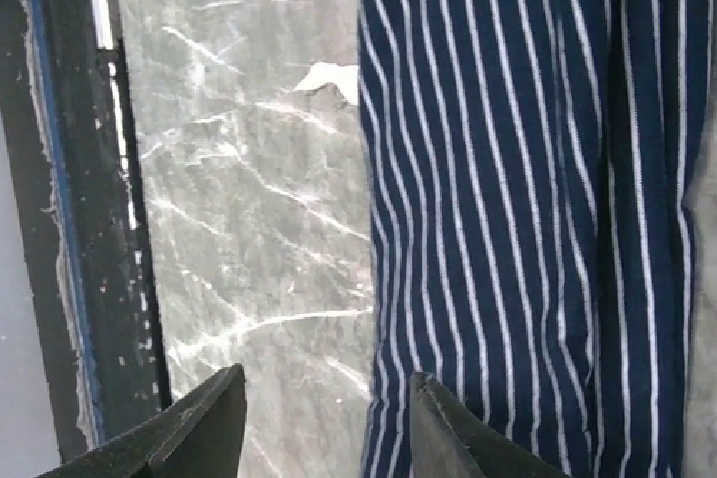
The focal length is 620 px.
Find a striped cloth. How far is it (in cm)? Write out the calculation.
Location: (535, 66)
Opposite edges: (372, 234), (693, 234)
Apparent size = 693 − 372 = 321 px
Actual size ≈ 8.5 cm
Distance from the camera = focal length × actual size / apparent size = 620 × 8.5 / 321 = 16.4 cm
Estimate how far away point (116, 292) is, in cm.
31.4
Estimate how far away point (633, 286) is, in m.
0.145
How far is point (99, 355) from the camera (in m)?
0.335
